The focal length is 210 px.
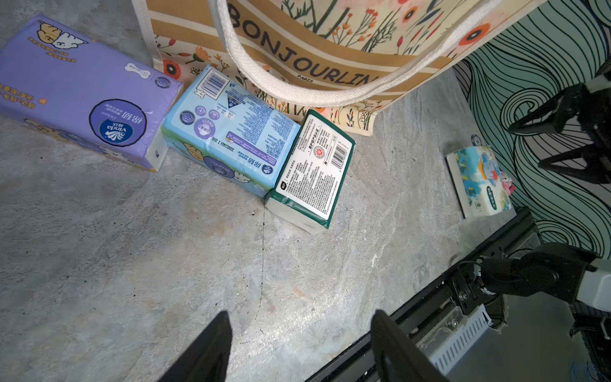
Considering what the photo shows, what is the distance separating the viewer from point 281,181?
0.266 meters

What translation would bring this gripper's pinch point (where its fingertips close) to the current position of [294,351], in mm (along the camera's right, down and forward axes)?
(-9, 144, 188)

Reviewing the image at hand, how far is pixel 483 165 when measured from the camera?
44.5 cm

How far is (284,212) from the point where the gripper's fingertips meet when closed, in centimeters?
19.6

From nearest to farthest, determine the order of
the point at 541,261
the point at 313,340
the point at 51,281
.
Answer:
the point at 51,281 → the point at 313,340 → the point at 541,261

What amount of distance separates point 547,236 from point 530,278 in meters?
0.385

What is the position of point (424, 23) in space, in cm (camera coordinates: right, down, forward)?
(11.2, -14.7, 19.5)

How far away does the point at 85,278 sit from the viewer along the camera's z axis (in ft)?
0.724

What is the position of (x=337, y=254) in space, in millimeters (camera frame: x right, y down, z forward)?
(56, 88, 336)

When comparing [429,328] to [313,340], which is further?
[429,328]

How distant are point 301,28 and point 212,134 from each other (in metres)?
0.136

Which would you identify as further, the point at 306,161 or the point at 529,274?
the point at 529,274

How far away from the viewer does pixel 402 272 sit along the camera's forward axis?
0.379 metres

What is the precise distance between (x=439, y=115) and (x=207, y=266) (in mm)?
591

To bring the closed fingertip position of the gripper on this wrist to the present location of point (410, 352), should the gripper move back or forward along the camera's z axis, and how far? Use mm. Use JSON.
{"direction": "back", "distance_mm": 27}

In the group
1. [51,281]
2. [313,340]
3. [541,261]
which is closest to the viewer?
[51,281]

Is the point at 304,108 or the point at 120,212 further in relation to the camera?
the point at 304,108

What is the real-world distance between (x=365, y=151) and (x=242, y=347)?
346mm

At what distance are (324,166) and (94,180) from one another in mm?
270

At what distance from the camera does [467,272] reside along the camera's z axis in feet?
1.395

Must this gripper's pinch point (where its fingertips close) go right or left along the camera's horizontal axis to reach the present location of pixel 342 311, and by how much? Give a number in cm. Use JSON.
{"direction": "right", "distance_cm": 6.2}

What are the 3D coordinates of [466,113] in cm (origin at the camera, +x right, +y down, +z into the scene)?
(45.3, -20.9, 58.4)

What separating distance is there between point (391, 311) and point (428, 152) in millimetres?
327

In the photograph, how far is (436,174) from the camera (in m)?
0.471

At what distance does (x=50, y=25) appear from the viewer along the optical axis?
0.211 metres

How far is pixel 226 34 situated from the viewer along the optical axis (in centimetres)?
16.5

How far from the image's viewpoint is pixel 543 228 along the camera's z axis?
1.957 feet
